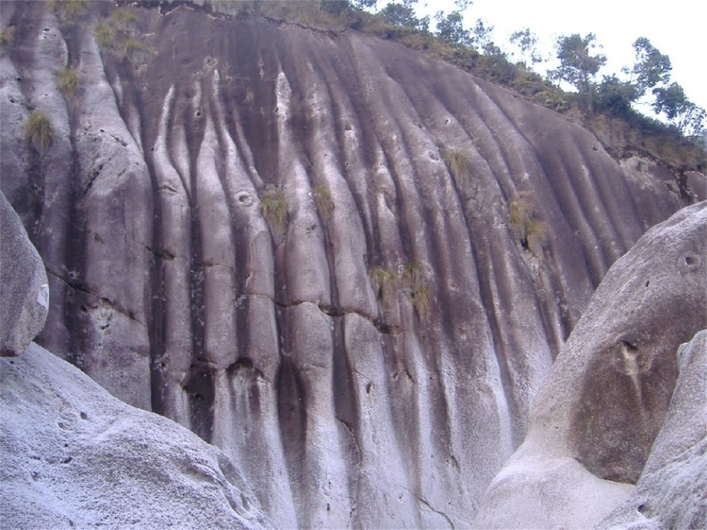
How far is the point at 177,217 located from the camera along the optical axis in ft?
58.3

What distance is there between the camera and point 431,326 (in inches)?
699

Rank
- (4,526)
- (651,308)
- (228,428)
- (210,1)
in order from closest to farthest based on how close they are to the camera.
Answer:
(4,526) → (651,308) → (228,428) → (210,1)

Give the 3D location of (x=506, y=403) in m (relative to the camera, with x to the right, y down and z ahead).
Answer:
(2.79, 2.53, 16.66)

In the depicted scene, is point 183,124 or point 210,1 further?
point 210,1

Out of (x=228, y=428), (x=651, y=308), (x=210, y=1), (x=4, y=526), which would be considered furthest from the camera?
(x=210, y=1)

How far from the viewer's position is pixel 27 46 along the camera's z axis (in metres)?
20.7

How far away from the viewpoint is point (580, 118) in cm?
2298

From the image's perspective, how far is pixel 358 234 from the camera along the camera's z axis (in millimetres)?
18688

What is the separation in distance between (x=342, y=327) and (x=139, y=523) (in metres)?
11.5

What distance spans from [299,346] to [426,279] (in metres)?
3.34

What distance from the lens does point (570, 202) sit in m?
21.0

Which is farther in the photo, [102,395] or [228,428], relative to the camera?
[228,428]

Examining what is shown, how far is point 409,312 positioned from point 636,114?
9.48 metres

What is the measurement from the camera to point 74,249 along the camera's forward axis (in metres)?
16.6

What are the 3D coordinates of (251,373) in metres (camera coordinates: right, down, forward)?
(-1.81, 1.92, 16.16)

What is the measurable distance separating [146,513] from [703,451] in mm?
3554

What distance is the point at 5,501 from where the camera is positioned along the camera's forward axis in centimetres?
523

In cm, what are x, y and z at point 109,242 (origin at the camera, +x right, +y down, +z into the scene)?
(-444, -41, 1666)

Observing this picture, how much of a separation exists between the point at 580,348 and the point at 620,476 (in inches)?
62.6

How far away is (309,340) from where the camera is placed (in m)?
16.6

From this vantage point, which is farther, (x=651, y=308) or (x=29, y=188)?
(x=29, y=188)

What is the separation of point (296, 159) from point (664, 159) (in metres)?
9.20
